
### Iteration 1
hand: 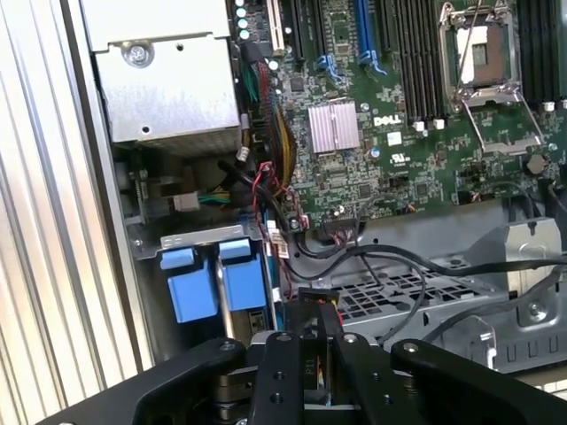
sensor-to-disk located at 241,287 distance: 19.5 centimetres
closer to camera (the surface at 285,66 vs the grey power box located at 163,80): the grey power box located at 163,80

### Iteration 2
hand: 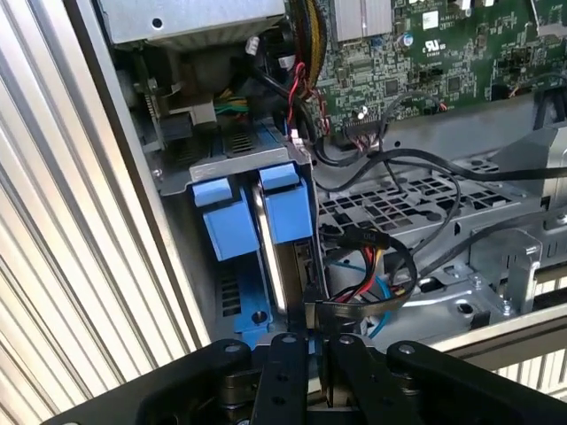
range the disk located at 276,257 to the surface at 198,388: 9.7 centimetres
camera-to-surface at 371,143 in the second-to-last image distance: 33.5 centimetres
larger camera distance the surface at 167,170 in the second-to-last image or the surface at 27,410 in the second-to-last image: the surface at 27,410 in the second-to-last image

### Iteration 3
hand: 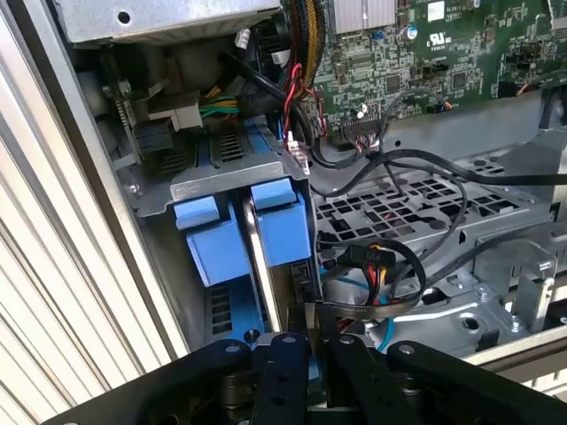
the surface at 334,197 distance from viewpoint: 30.9 centimetres
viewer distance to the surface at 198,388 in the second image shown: 9.4 centimetres
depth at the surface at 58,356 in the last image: 34.8 centimetres
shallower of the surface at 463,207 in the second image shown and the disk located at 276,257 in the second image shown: the disk located at 276,257 in the second image shown
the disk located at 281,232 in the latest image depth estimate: 15.2 centimetres
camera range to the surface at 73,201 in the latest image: 28.7 centimetres
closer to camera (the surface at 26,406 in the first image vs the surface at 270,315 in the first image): the surface at 270,315 in the first image
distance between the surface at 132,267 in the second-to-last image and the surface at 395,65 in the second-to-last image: 30.5 centimetres
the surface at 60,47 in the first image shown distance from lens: 31.8 centimetres
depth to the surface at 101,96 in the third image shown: 12.7 centimetres
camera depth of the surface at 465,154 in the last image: 33.0 centimetres
